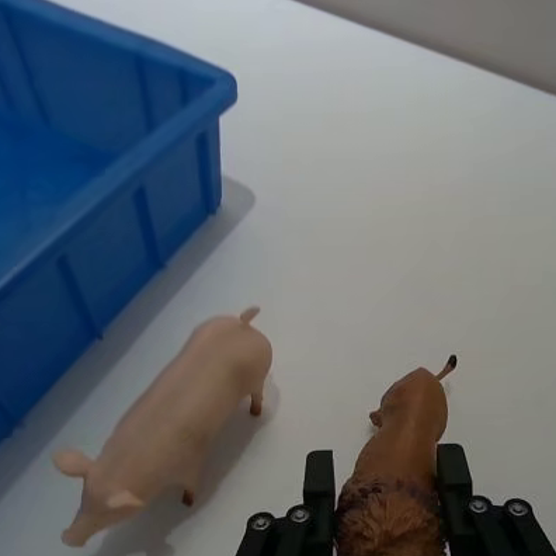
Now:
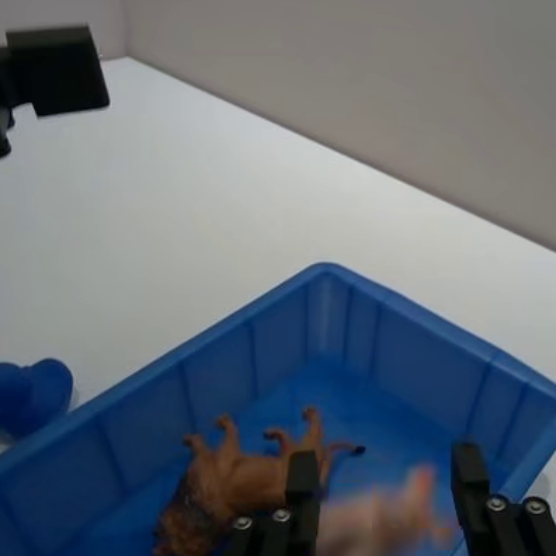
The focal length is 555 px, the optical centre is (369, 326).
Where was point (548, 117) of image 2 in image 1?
out of view
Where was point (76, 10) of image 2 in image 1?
out of view
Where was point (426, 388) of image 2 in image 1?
[98, 113]
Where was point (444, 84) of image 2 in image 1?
out of view
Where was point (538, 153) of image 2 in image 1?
out of view
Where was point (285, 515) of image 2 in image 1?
on the gripper
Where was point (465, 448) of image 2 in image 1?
on the gripper
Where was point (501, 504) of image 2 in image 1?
on the gripper
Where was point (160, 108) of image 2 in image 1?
out of view
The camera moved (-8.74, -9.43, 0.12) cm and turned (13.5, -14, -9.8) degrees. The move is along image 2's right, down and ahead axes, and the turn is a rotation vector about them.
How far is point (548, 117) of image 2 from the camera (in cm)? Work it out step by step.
Match in image 1: out of view, so can't triangulate
Depth by eye ≈ 46.9 cm
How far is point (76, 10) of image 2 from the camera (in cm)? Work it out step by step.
Match in image 1: out of view, so can't triangulate
Depth by eye ≈ 73.0 cm
